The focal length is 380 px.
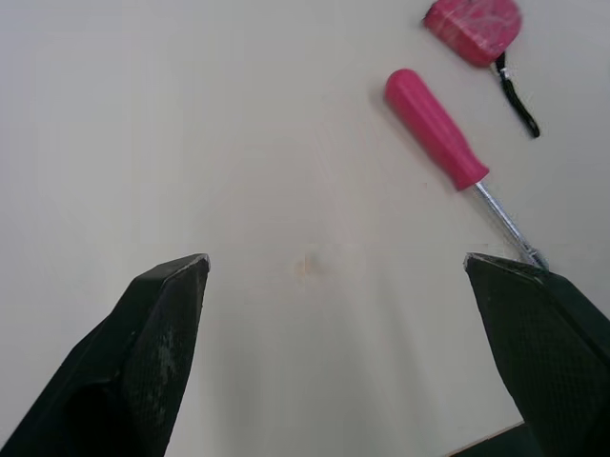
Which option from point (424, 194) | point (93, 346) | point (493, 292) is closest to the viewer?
point (93, 346)

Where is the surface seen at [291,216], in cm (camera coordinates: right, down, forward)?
(-0.9, -0.6, 21.5)

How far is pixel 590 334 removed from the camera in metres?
0.060

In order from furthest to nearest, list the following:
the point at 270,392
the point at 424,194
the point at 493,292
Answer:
the point at 424,194
the point at 270,392
the point at 493,292

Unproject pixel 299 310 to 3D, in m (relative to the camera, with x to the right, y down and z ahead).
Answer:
(-0.004, 0.045, 0.201)

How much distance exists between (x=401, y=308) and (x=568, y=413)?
0.148 metres

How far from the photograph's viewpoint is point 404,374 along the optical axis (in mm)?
200

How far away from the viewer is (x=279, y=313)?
0.652 feet

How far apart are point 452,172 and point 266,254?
0.404 feet

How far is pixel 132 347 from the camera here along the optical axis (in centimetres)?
5.8

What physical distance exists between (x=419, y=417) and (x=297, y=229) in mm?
120

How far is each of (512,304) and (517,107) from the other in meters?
0.232

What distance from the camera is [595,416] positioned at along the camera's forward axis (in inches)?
2.28

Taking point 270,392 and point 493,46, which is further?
point 493,46

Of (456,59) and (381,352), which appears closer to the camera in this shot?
(381,352)

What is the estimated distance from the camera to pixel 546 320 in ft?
0.223

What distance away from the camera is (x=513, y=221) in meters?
0.238

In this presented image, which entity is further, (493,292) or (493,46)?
(493,46)

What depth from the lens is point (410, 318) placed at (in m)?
0.209

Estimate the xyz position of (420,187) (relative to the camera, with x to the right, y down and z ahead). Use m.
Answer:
(0.071, -0.025, 0.233)

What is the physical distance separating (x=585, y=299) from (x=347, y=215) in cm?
15.7

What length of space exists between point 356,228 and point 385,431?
109 mm

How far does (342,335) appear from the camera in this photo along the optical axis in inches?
7.92
